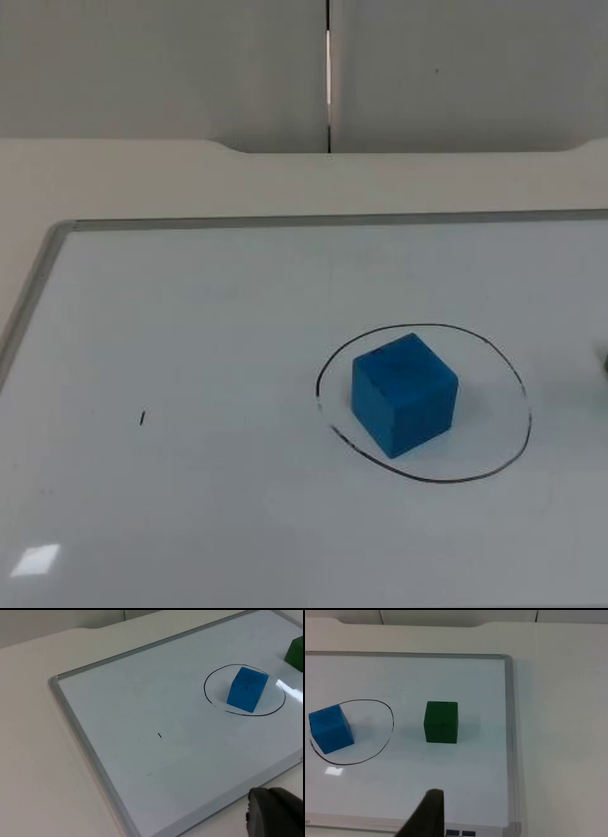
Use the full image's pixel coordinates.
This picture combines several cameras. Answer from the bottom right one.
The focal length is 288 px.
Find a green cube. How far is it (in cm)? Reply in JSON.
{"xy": [441, 722], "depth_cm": 42.5}
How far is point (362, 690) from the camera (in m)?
0.557
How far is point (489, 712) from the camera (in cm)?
50.4
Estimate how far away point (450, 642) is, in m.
0.653
